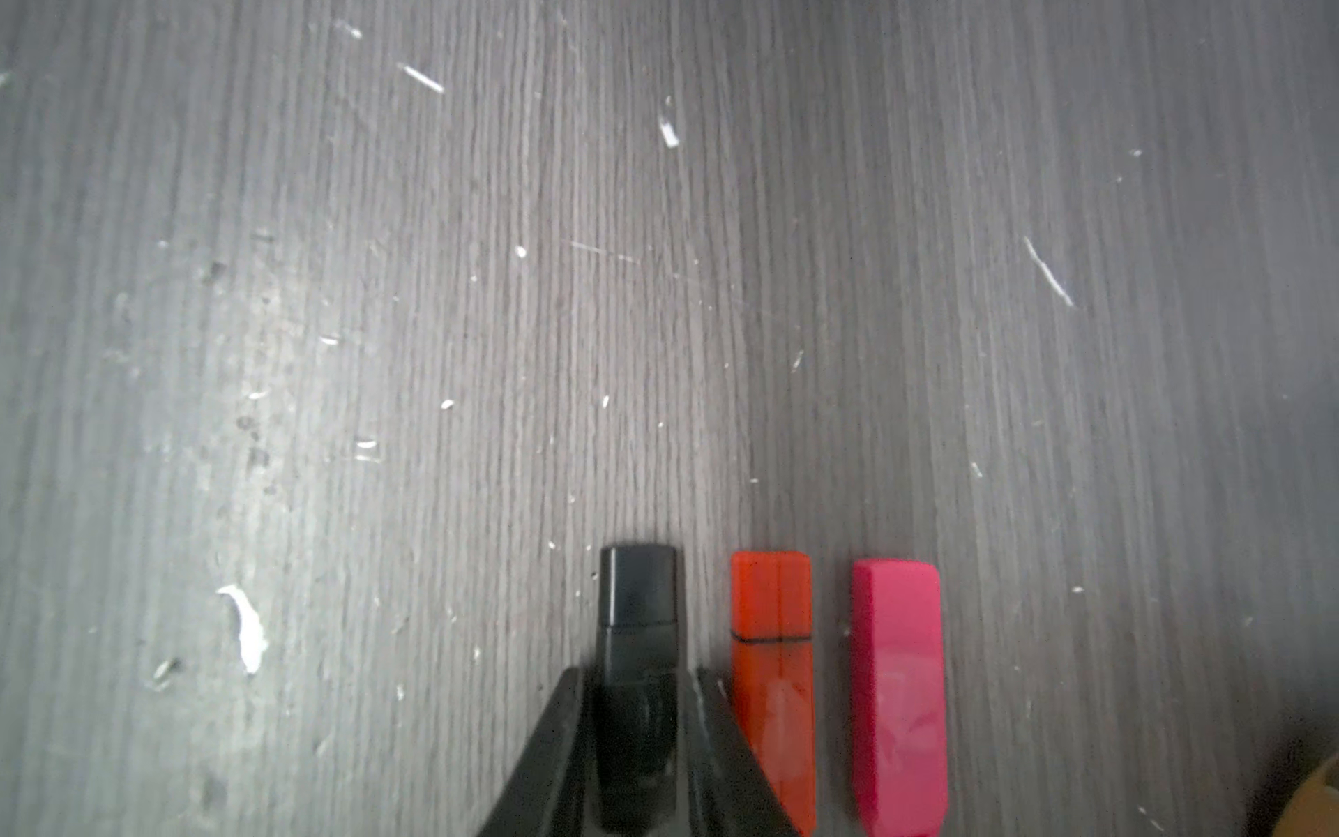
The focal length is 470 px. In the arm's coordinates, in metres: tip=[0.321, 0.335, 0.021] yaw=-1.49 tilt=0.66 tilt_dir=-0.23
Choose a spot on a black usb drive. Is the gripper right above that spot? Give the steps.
Black usb drive: pixel (639, 568)
Going straight down, the gripper lands at: (648, 690)
Gap right in the image ≈ -0.002 m
Gap up in the image ≈ 0.023 m
Image right, in the arm's axes = (cos(yaw), sin(yaw)) = (cos(-1.49), sin(-1.49)) = (0.081, -0.997)
Image up, in the arm's axes = (-sin(yaw), cos(yaw)) = (0.997, 0.081)
Move = gap right · image right + gap up · image up = -0.002 · (0.081, -0.997) + 0.023 · (0.997, 0.081) = (0.023, 0.004) m
Target = tip + move = (0.321, 0.335) + (0.023, 0.004) = (0.344, 0.339) m
Length of the move = √(0.023² + 0.004²) = 0.023 m
Lined up (within 0.02 m)? 0.023 ≥ 0.02, so no
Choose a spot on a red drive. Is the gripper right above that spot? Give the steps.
Red drive: pixel (899, 739)
Going straight down, the gripper lands at: (648, 690)
Gap right in the image ≈ 0.056 m
Gap up in the image ≈ -0.013 m
Image right, in the arm's axes = (cos(yaw), sin(yaw)) = (cos(-1.49), sin(-1.49)) = (0.081, -0.997)
Image up, in the arm's axes = (-sin(yaw), cos(yaw)) = (0.997, 0.081)
Move = gap right · image right + gap up · image up = 0.056 · (0.081, -0.997) + (-0.013) · (0.997, 0.081) = (-0.008, -0.057) m
Target = tip + move = (0.321, 0.335) + (-0.008, -0.057) = (0.313, 0.278) m
Length of the move = √((-0.008)² + (-0.057)²) = 0.058 m
Lined up (within 0.02 m)? 0.058 ≥ 0.02, so no
